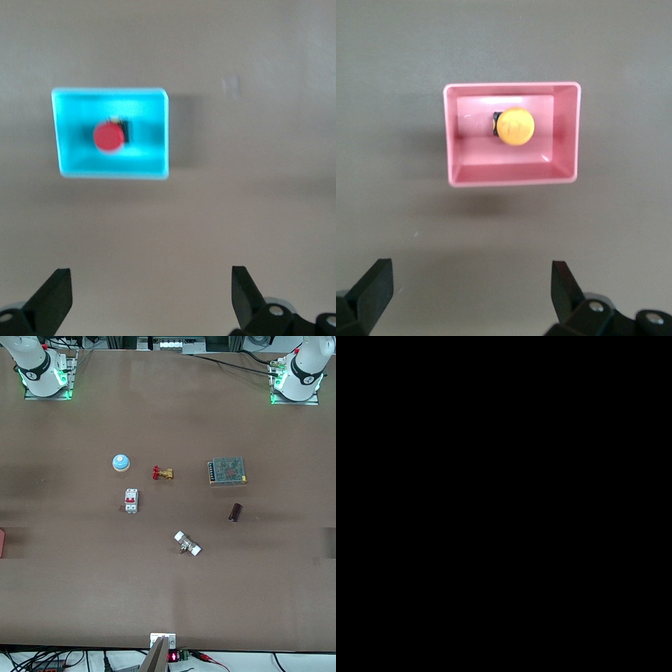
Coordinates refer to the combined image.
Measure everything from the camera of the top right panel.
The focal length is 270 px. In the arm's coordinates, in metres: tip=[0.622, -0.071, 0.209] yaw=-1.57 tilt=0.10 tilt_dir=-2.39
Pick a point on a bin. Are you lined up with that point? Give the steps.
Bin: pixel (567, 134)
Going straight down, the gripper lands at: (472, 184)
Error right in the image ≈ 0.115 m
Error up in the image ≈ 0.069 m
Image right, in the arm's axes = (cos(yaw), sin(yaw)) = (cos(-1.57), sin(-1.57)) = (0.001, -1.000)
Image up, in the arm's axes = (-sin(yaw), cos(yaw)) = (1.000, 0.001)
Move = error right × image right + error up × image up = 0.115 × (0.001, -1.000) + 0.069 × (1.000, 0.001) = (0.069, -0.115) m
Target = tip + move = (0.622, -0.071) + (0.069, -0.115) = (0.691, -0.186) m
Length of the move = √(0.069² + (-0.115)²) = 0.134 m
Lined up (within 0.02 m)? 0.134 ≥ 0.02, so no
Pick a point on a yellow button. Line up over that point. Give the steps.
Yellow button: pixel (515, 126)
Going straight down, the gripper lands at: (472, 184)
Error right in the image ≈ 0.045 m
Error up in the image ≈ 0.080 m
Image right, in the arm's axes = (cos(yaw), sin(yaw)) = (cos(-1.57), sin(-1.57)) = (0.001, -1.000)
Image up, in the arm's axes = (-sin(yaw), cos(yaw)) = (1.000, 0.001)
Move = error right × image right + error up × image up = 0.045 × (0.001, -1.000) + 0.080 × (1.000, 0.001) = (0.080, -0.045) m
Target = tip + move = (0.622, -0.071) + (0.080, -0.045) = (0.702, -0.116) m
Length of the move = √(0.080² + (-0.045)²) = 0.092 m
Lined up before moving (within 0.02 m)? 0.092 ≥ 0.02, so no
